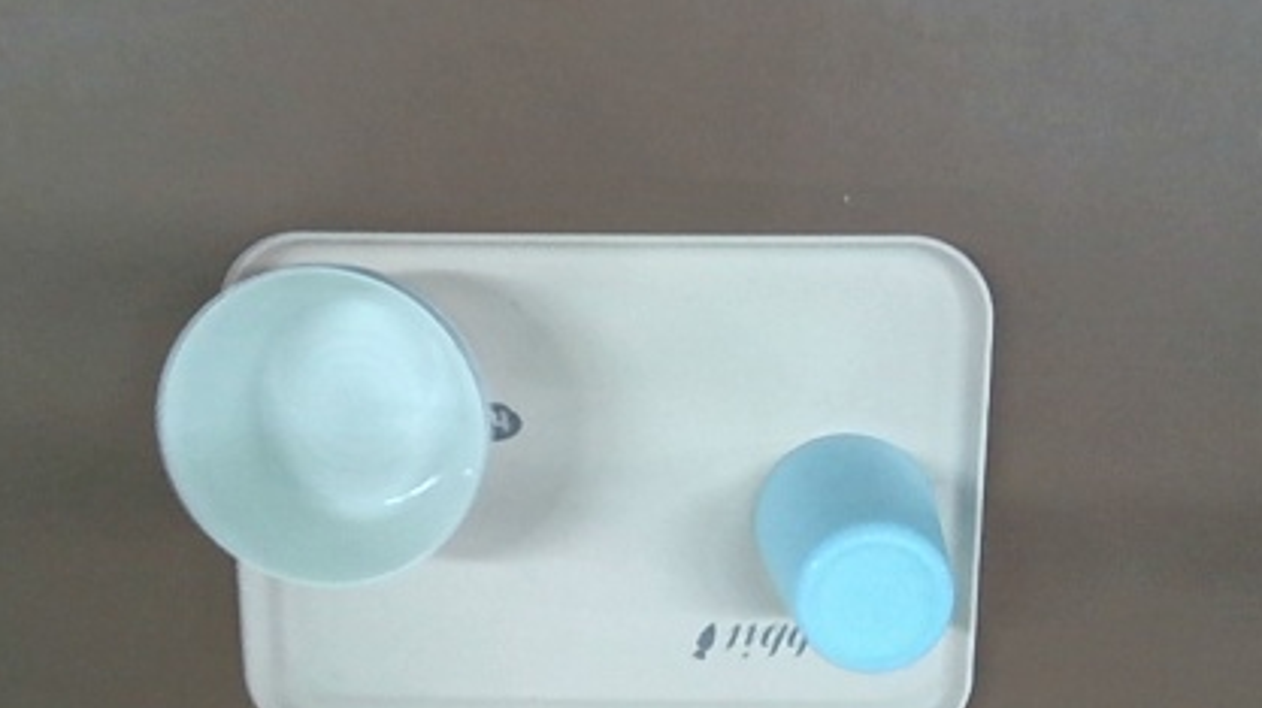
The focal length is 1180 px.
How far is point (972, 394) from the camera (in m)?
0.473
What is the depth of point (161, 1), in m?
0.450
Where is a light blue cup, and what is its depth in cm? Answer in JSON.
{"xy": [848, 518], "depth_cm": 41.1}
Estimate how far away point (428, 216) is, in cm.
46.4
